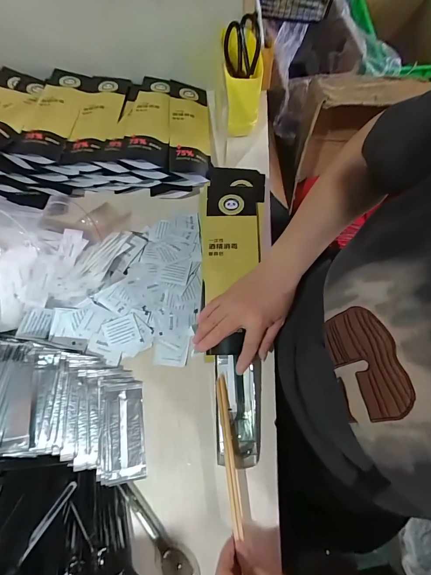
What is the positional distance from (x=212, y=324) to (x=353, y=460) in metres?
0.227

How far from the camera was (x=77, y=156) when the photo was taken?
0.526 m

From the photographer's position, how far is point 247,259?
451 mm

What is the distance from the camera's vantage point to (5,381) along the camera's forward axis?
15.14 inches

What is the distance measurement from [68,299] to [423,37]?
175.0 cm

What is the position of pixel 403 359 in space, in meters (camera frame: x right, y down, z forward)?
(0.153, 0.059, 0.247)

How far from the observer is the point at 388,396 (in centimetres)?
25.6

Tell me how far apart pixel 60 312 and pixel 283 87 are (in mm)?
892

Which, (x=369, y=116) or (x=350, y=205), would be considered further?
(x=369, y=116)

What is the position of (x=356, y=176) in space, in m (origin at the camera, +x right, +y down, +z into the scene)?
(0.176, -0.139, 0.380)

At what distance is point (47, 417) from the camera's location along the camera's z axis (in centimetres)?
39.3

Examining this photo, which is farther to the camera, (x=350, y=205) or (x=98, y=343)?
(x=98, y=343)

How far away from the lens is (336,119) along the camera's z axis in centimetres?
96.7

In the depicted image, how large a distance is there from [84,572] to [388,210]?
1.689 feet

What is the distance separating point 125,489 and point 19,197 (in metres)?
0.503

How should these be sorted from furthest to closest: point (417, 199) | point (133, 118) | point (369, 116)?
point (369, 116), point (133, 118), point (417, 199)

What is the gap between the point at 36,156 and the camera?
1.687ft

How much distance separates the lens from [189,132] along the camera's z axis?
1.987ft

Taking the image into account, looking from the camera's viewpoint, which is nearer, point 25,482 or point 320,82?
point 25,482

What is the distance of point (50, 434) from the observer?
1.276 feet

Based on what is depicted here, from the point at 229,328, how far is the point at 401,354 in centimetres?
19.8

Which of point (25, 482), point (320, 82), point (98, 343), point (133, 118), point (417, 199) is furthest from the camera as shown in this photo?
point (320, 82)

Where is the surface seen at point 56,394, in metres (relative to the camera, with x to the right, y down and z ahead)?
(-0.213, 0.143, 0.406)
